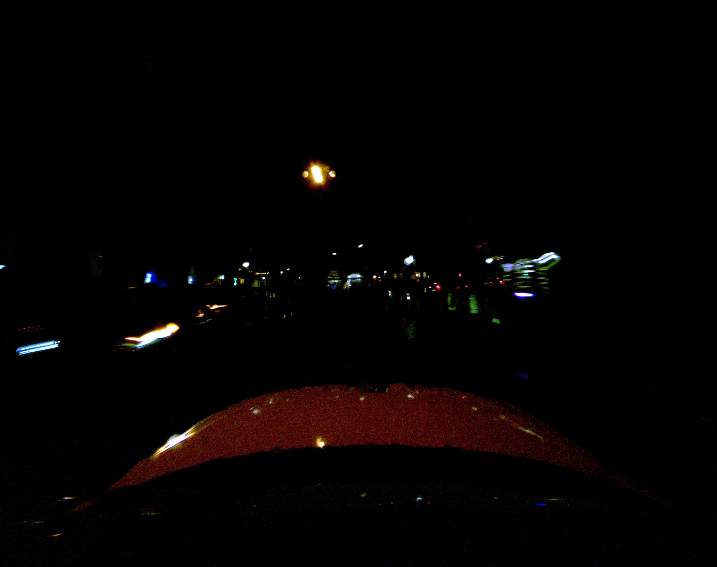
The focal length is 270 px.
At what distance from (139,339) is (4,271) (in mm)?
9100

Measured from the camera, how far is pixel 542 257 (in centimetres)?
771

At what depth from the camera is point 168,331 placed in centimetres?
401

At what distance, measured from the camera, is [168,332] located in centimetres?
406

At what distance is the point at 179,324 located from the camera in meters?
4.20

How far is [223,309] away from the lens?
5.25 m

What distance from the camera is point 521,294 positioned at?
8.38 meters

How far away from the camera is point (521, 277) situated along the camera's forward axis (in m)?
8.66

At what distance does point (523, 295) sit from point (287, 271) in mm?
28702

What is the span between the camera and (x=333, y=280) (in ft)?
105

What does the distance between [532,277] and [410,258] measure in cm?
1532

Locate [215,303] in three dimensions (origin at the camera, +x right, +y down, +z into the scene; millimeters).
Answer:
(-2847, 417, 5146)

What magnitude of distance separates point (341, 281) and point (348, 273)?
2.27m

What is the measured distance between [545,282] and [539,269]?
15.7 inches

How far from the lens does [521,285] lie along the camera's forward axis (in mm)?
8790

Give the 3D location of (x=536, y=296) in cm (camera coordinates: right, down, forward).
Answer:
(494, 42, 767)

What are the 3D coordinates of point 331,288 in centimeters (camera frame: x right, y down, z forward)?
(-383, 79, 3200)
